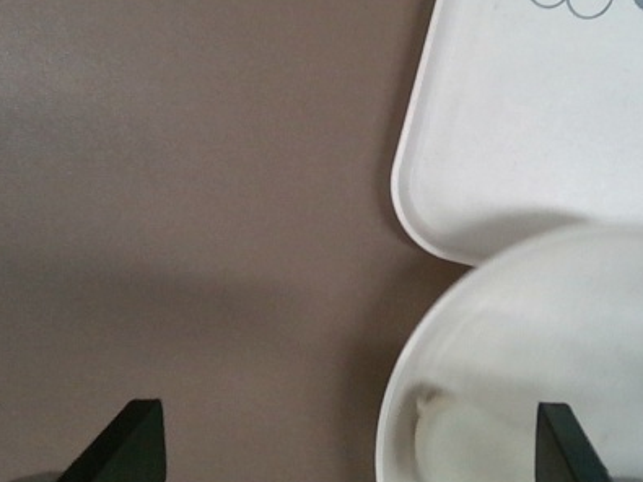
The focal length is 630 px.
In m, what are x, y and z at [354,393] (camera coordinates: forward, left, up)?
(0.291, -0.015, -0.069)

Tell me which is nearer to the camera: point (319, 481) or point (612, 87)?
point (612, 87)

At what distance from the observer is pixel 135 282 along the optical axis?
285 mm

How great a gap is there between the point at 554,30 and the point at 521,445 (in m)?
0.189

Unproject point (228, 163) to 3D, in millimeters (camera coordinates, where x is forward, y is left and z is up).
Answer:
(280, 40, 34)

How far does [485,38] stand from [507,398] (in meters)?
0.163

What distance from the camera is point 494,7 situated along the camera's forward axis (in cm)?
27.2

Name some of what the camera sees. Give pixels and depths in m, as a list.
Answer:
- bun [458, 455]: 0.280 m

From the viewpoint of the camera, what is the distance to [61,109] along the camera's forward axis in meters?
0.278

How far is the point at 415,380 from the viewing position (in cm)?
27.8

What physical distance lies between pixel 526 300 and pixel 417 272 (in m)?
0.050

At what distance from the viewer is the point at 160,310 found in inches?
11.28

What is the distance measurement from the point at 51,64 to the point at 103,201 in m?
0.062

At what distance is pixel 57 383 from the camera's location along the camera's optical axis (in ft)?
0.950

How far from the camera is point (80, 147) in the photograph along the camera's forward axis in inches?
11.02

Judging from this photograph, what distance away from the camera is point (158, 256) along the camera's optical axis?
28.4cm
